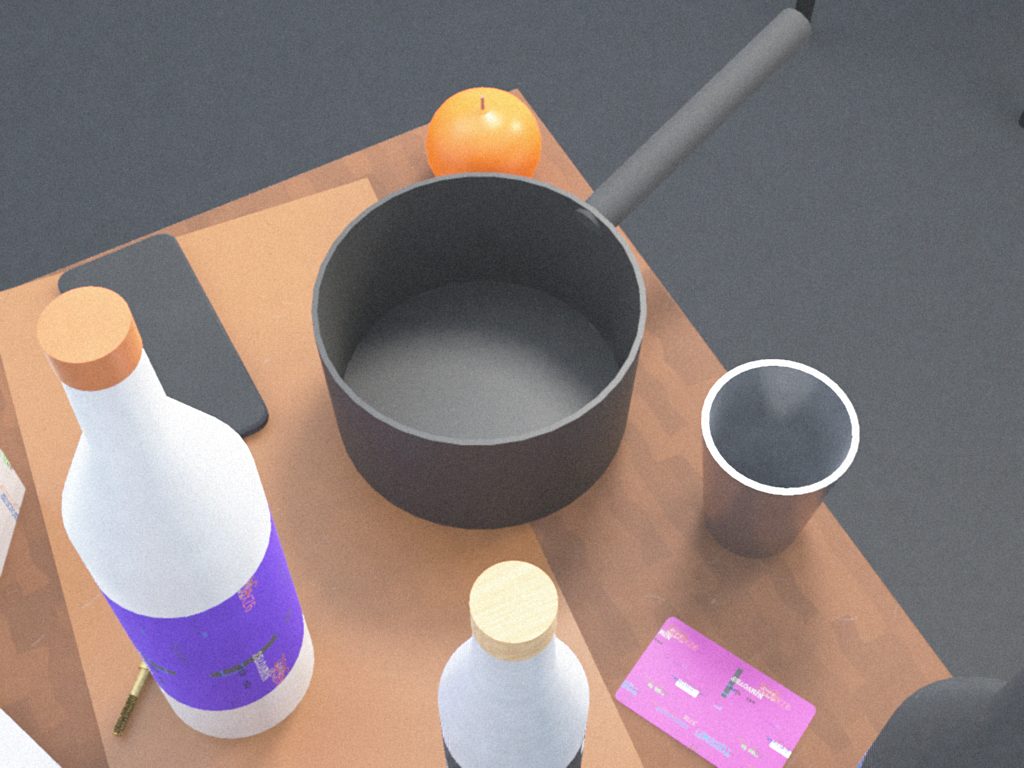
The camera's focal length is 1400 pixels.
Prompt: The bottle at pixel <175, 529> — depth? No need to be exact. Answer in a sentence.
Response: The bottle at pixel <175, 529> lies at roughly 0.52 m from the camera.

Prompt: The card at pixel <714, 701> — depth? No need to be exact. Answer in a sentence.
Response: The card at pixel <714, 701> lies at roughly 0.70 m from the camera.

Prompt: The pot at pixel <503, 322> — depth? No need to be exact. Answer in a sentence.
Response: The pot at pixel <503, 322> lies at roughly 0.81 m from the camera.

Prompt: The cup at pixel <774, 449> — depth? No need to be exact. Answer in a sentence.
Response: The cup at pixel <774, 449> lies at roughly 0.74 m from the camera.

